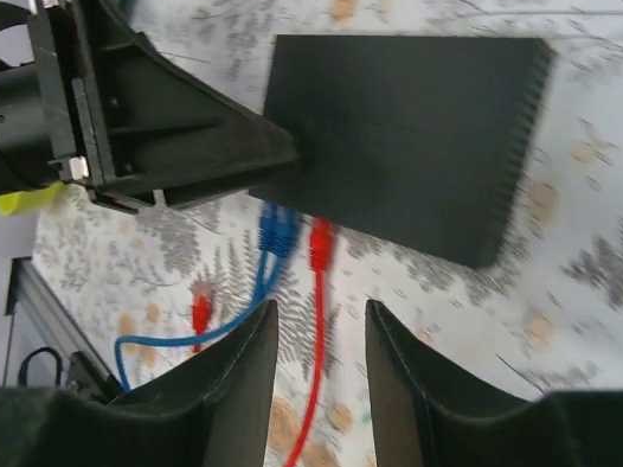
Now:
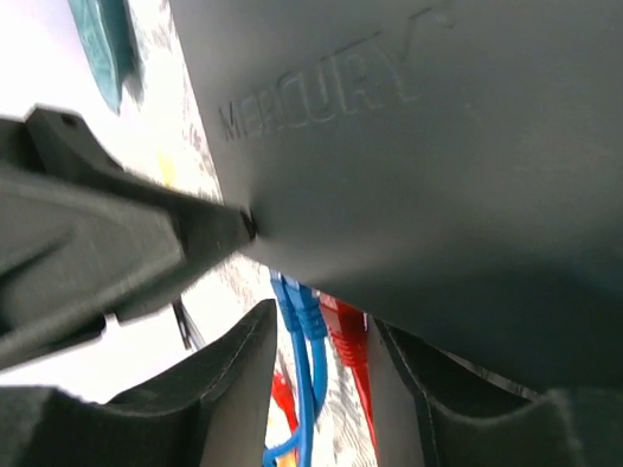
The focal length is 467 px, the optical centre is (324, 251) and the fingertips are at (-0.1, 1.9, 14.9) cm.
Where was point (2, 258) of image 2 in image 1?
[156, 122]
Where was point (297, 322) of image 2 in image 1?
[271, 245]
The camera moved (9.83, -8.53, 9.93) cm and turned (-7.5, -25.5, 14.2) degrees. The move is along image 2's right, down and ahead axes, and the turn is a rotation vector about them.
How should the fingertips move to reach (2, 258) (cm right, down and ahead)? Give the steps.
In image 1: (156, 122)
Lens distortion: small
Corrected for the turn = (156, 122) rotated by (7.5, 25.5, -14.2) degrees = (334, 84)
Shift in x = 334 - 2 = 332 px
Pixels from centre = 334 - 324 = 10 px
Depth = (focal length · move right - pixels from centre · move ahead) / shift = (467 · 9.83 - 10 · 9.93) / 332 = (4590.61 - 99.3) / 332 = 4491.31 / 332 = 13.5 cm
Right of the camera = (x - centre x) · depth / focal length = (2 - 324) · 13.5 / 467 = -9.3 cm
Down from the camera = (y - centre y) · depth / focal length = (258 - 251) · 13.5 / 467 = 0.2 cm
From the fingertips = (right, down, depth) - fingertips = (-9.3, 0.2, 13.5) - (-0.1, 1.9, 14.9) = (-9.2, -1.7, -1.4) cm
If I closed now, would that point be between the fingertips? no
